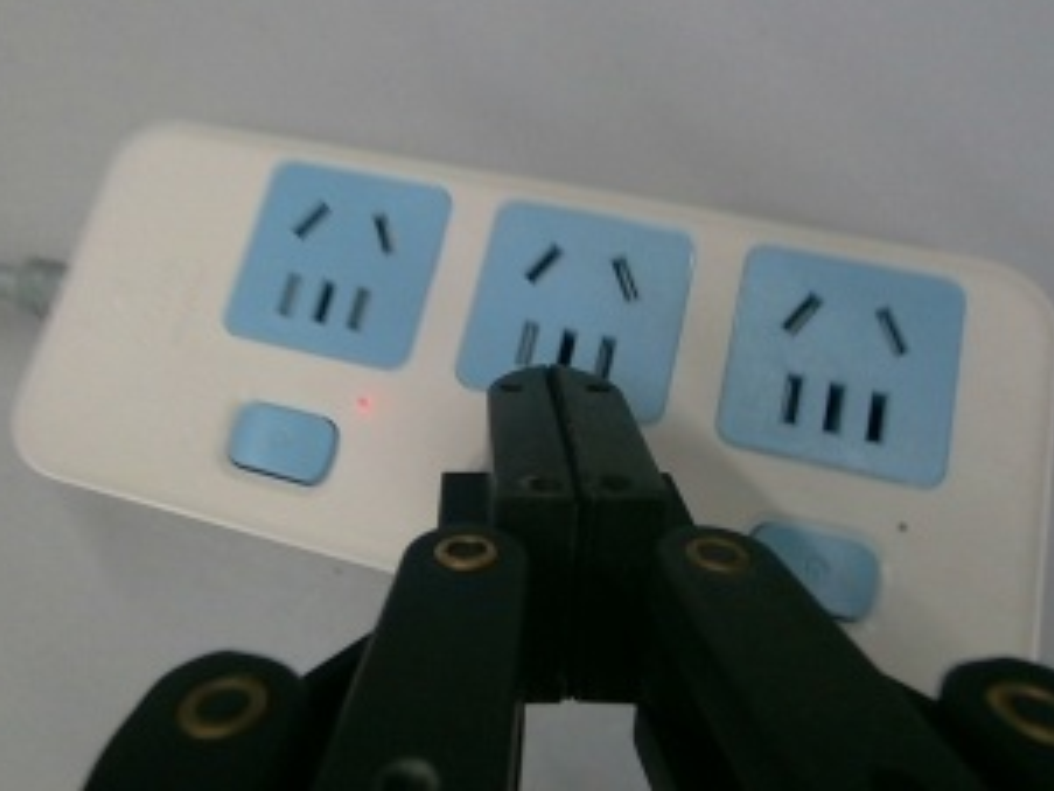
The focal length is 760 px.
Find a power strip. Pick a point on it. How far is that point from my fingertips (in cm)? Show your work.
Where the fingertips would meet: pixel (528, 415), depth: about 11.2 cm
Power strip: pixel (316, 285), depth: about 13.1 cm
Forward = object depth - fingertip depth = 13.1 - 11.2 = 1.9 cm
Right of the fingertips: about -3.5 cm
Down from the fingertips: about -2.1 cm
Distance = sqrt(forward^2 + right^2 + down^2) = sqrt(1.9^2 + (-3.5)^2 + (-2.1)^2) = 4.5 cm
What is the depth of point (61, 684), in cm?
14.9
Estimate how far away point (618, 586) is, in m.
0.07
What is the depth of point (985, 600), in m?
0.11
